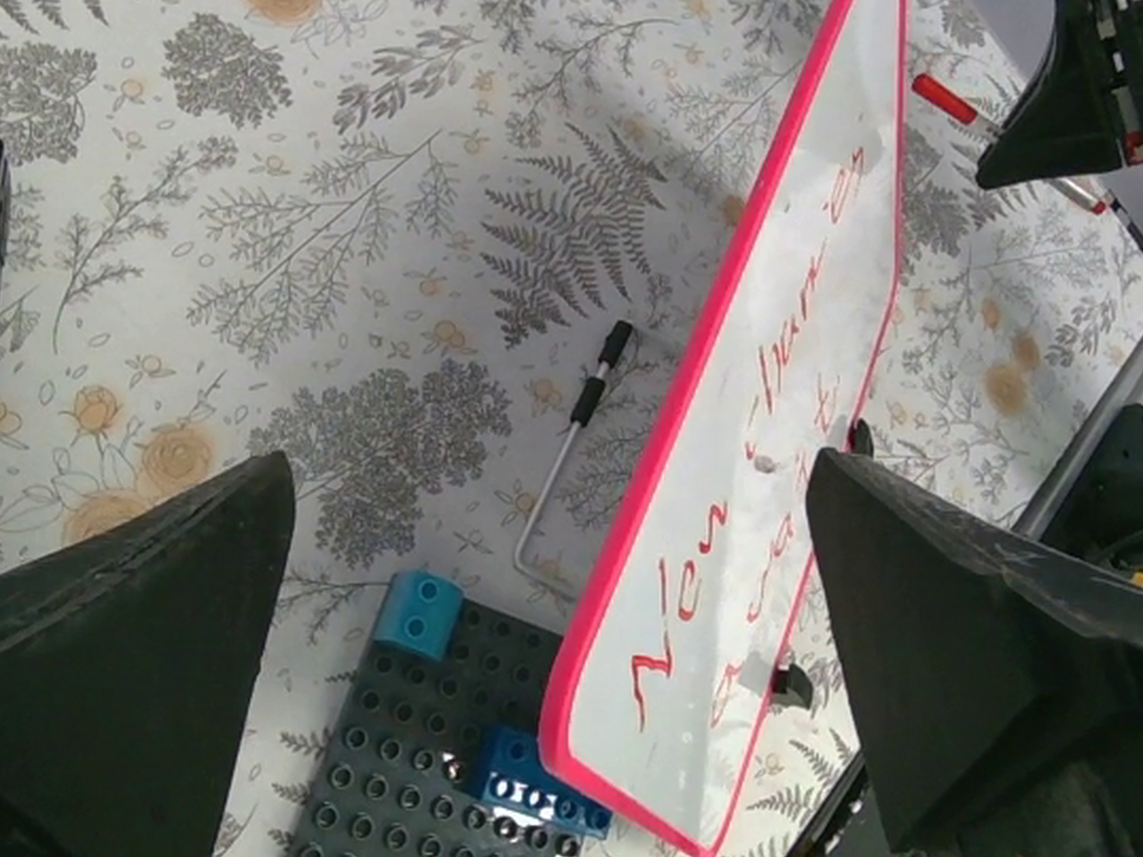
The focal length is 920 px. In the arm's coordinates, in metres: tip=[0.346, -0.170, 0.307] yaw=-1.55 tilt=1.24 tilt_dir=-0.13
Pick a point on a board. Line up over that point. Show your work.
Board: pixel (694, 592)
Going straight down, the gripper lands at: (284, 598)
Gap right in the image ≈ 0.109 m
Gap up in the image ≈ -0.004 m
Image right, in the arm's axes = (cos(yaw), sin(yaw)) = (cos(-1.55), sin(-1.55)) = (0.021, -1.000)
Image up, in the arm's axes = (-sin(yaw), cos(yaw)) = (1.000, 0.021)
Move = gap right × image right + gap up × image up = 0.109 × (0.021, -1.000) + (-0.004) × (1.000, 0.021) = (-0.002, -0.109) m
Target = tip + move = (0.346, -0.170) + (-0.002, -0.109) = (0.344, -0.279) m
Distance to move = √((-0.002)² + (-0.109)²) = 0.109 m
Already lined up (within 0.02 m)? 0.109 ≥ 0.02, so no
